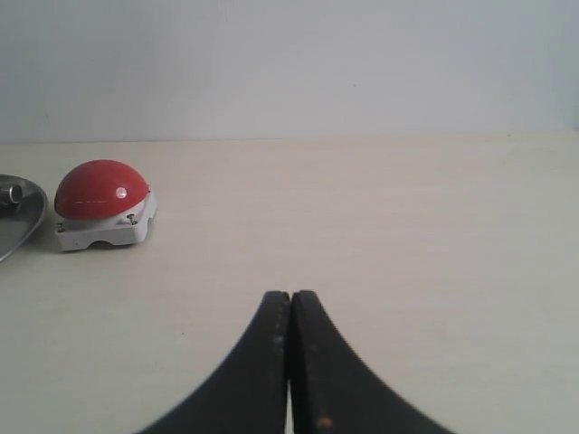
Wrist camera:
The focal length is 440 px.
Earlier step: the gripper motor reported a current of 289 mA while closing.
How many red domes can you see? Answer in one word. One
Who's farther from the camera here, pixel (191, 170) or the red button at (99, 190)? pixel (191, 170)
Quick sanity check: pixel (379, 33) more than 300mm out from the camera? yes
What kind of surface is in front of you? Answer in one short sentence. It is a plain, pale wood-coloured tabletop.
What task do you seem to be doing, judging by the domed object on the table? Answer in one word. Pressing
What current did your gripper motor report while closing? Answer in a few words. 289 mA
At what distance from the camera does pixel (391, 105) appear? roughly 700mm
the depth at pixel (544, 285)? roughly 419mm
